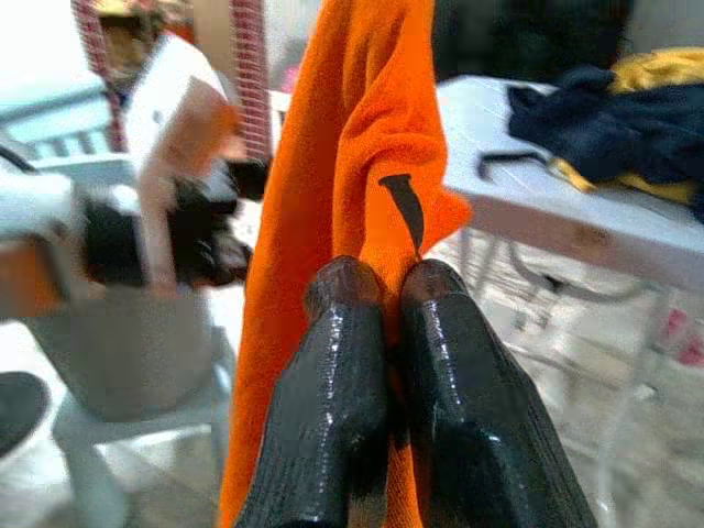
**Tell me the distance from the camera to the shirt at pixel (374,164).**
11.1 centimetres from the camera.

**Tell me the distance from the camera to the spot at (376,513).**
6.4 centimetres from the camera.

**Tell me the distance from the camera to the spot at (333,263).**
8.5 centimetres from the camera.

**Tell me the distance from the camera to the spot at (656,67).**
58.7 centimetres from the camera.

**Tell me the distance from the camera to the spot at (466,314).**
7.0 centimetres from the camera.

